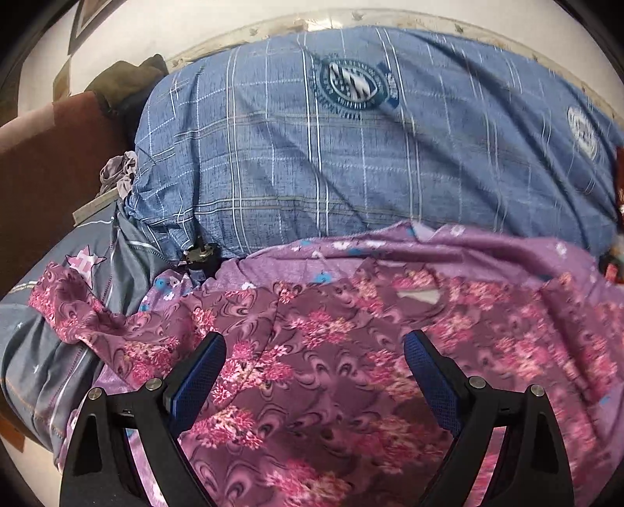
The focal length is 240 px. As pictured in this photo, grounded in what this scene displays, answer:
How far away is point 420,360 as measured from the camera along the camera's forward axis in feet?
0.297

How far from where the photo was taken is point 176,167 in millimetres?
351

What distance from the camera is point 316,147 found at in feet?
0.921

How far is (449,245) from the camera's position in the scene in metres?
0.265

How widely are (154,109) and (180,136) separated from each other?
137mm

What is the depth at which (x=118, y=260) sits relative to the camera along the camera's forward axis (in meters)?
0.410

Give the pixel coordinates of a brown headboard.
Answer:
(35, 168)

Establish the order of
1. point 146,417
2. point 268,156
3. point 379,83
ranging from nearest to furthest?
point 146,417
point 379,83
point 268,156

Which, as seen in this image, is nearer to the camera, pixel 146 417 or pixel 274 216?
pixel 146 417

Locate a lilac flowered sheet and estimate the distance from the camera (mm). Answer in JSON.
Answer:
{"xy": [449, 250], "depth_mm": 266}

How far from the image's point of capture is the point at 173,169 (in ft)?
1.158

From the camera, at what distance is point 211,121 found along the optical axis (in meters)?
0.305

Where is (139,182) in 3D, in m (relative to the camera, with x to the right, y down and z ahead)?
(-0.366, -0.175, 0.380)

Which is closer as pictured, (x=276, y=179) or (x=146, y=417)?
(x=146, y=417)

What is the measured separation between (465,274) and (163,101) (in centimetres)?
60.3

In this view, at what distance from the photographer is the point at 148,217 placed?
0.397m

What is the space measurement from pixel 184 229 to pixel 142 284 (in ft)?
0.525

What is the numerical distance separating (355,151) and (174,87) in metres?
0.392

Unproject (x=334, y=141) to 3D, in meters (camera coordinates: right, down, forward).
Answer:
(0.023, -0.155, 0.269)
